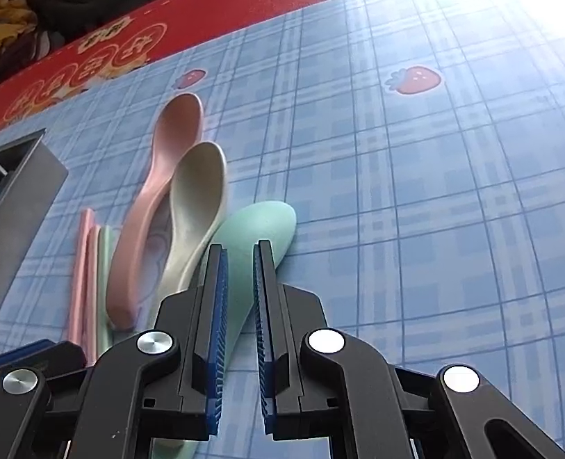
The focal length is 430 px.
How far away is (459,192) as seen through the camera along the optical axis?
164mm

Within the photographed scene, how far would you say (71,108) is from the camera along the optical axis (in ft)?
1.288

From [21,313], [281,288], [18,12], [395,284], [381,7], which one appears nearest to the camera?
[281,288]

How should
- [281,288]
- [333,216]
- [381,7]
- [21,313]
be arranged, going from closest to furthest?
1. [281,288]
2. [333,216]
3. [21,313]
4. [381,7]

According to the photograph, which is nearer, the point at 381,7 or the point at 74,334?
the point at 74,334

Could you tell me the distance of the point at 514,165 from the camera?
15.9 centimetres

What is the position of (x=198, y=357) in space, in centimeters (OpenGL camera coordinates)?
(-1.6, -2.5, -8.0)

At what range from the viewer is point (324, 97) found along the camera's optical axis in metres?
0.235

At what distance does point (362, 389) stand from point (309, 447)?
2.94 inches

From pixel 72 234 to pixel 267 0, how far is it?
0.876 ft

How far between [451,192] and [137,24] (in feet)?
1.532

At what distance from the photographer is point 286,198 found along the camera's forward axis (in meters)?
0.201

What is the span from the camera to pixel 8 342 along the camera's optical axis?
21.5 cm

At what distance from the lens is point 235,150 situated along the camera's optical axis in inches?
9.37

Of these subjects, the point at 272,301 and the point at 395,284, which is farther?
the point at 395,284

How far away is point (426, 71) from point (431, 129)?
45 mm

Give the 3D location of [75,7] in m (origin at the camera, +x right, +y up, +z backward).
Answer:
(-0.529, 0.558, -0.900)

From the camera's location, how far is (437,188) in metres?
0.170

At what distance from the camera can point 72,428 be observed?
2.64 inches

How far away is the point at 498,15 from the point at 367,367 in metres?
0.235

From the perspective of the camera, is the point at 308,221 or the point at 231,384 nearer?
the point at 231,384

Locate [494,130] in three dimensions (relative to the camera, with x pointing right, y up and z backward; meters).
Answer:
(0.096, 0.040, -0.173)

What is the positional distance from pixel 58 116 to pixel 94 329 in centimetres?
29.7
